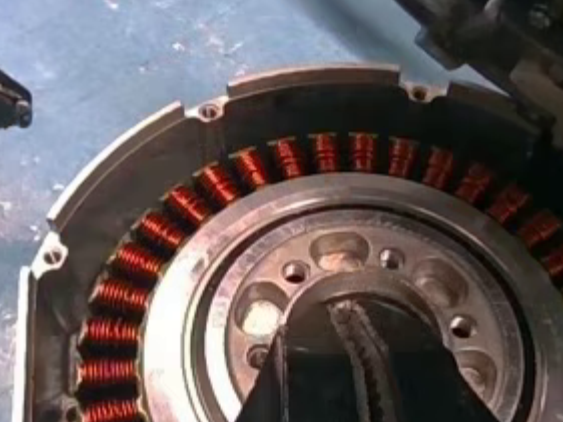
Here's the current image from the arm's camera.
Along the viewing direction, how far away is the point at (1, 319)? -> I'd say 14.2 centimeters.
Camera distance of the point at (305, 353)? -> I'd estimate 8.3 centimeters.
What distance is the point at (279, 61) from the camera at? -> 17.7 centimeters or so.
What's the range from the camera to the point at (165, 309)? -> 11.3 centimeters.
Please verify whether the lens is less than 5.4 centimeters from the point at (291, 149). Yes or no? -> No.
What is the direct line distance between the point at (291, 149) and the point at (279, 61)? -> Estimated: 5.2 centimeters.
